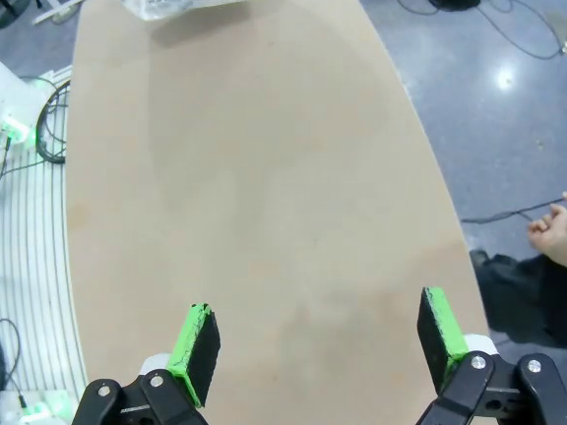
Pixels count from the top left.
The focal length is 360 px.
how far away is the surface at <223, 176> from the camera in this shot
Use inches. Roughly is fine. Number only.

21

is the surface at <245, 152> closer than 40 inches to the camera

Yes.

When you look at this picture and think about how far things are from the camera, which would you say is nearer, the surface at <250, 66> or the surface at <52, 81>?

surface at <250, 66>

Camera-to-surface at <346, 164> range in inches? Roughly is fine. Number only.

21

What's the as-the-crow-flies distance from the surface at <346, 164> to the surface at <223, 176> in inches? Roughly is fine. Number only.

7

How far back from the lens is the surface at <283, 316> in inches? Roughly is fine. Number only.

18

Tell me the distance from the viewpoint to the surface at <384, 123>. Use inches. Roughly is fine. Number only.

22

